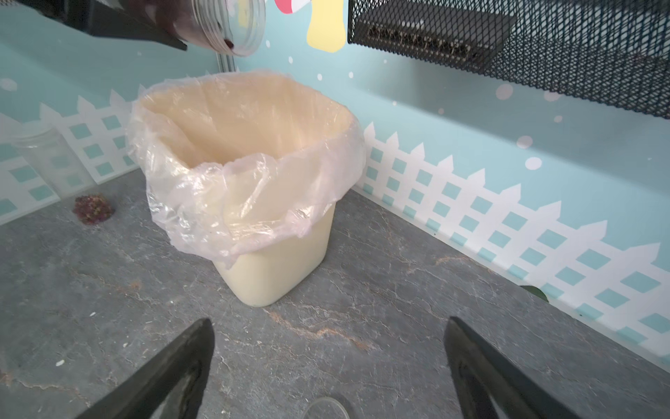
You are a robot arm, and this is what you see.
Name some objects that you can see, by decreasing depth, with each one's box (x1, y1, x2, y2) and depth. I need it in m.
clear round lid: [192, 0, 265, 57], 0.198 m
cream trash bin: [127, 72, 366, 306], 0.182 m

